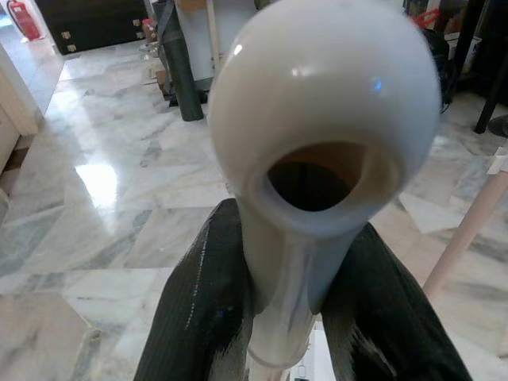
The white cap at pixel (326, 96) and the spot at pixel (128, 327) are 101.9 cm apart.
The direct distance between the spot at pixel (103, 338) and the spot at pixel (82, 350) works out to 5.8 cm.
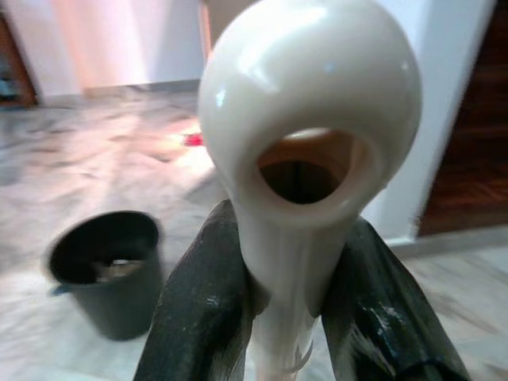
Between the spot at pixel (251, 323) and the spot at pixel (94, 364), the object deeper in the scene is the spot at pixel (94, 364).
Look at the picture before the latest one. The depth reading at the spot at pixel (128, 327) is 91.0 cm.
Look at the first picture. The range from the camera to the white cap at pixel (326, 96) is 5.4 cm.
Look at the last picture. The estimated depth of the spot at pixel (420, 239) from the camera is 98.1 cm.
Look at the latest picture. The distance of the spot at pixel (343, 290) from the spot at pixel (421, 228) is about 100.9 cm.
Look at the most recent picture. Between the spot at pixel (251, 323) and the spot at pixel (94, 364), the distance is 92.3 cm.
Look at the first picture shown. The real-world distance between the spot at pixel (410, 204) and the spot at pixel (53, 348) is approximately 122.0 cm.
